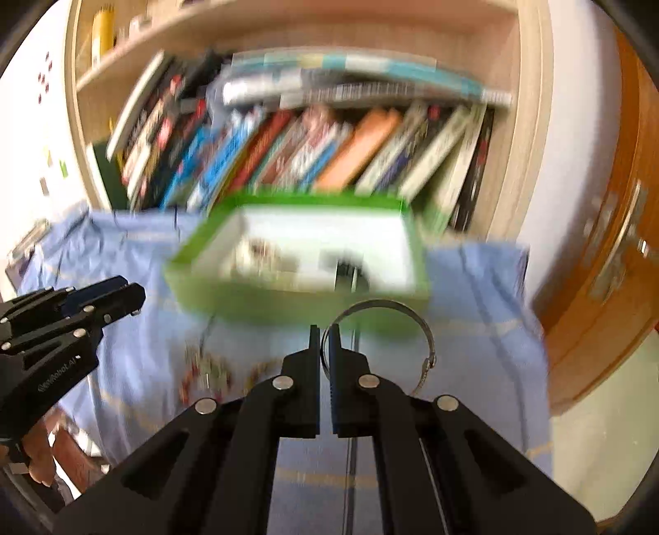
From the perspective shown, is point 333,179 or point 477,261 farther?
point 333,179

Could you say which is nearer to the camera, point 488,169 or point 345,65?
point 345,65

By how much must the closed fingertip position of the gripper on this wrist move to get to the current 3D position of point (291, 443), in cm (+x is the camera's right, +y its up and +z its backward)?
(-3.0, -11.0, -4.5)

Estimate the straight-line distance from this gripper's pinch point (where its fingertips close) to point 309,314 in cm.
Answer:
11.6

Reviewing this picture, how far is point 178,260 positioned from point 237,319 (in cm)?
9.9

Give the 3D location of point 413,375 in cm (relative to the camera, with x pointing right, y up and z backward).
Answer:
(8.4, -10.4, -21.9)

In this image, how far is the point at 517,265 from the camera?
0.25 meters

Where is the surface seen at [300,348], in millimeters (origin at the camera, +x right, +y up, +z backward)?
(-27, -82, -250)

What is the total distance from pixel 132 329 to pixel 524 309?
19.75 inches

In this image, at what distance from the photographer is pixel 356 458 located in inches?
6.38

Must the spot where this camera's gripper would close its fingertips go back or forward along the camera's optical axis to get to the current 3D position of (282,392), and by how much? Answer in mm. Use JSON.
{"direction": "back", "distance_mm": 57}

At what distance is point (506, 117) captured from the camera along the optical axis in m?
0.23

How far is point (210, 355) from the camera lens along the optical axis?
0.787 feet

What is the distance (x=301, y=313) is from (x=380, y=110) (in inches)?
11.56

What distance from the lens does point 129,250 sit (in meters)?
0.40

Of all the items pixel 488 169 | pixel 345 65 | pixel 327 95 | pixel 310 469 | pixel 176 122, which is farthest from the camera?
pixel 488 169

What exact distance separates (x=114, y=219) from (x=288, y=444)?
0.54 metres

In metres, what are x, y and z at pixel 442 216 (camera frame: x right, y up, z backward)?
(0.188, 0.084, -0.375)

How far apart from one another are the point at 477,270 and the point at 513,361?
15.7 centimetres

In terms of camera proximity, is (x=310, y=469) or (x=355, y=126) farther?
(x=355, y=126)

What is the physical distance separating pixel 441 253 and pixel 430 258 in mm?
23

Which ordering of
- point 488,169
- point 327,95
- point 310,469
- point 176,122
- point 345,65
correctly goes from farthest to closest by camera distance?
1. point 488,169
2. point 176,122
3. point 327,95
4. point 345,65
5. point 310,469

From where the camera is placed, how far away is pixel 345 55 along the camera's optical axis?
20.2 centimetres

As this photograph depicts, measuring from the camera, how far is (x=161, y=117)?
12.32 inches

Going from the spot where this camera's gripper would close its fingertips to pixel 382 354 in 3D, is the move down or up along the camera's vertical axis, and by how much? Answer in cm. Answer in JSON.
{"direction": "down", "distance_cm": 5.0}

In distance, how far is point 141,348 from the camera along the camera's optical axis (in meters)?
0.24

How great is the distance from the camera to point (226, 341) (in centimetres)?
25.4
